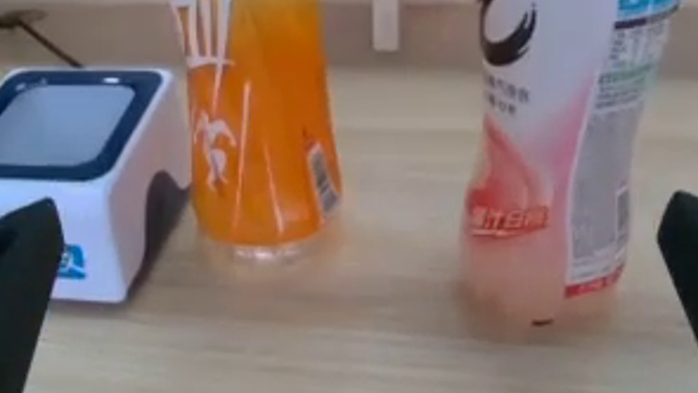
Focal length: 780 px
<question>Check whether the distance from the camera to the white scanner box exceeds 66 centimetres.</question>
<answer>No.</answer>
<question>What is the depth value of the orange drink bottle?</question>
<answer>Approximately 30.4 centimetres.</answer>
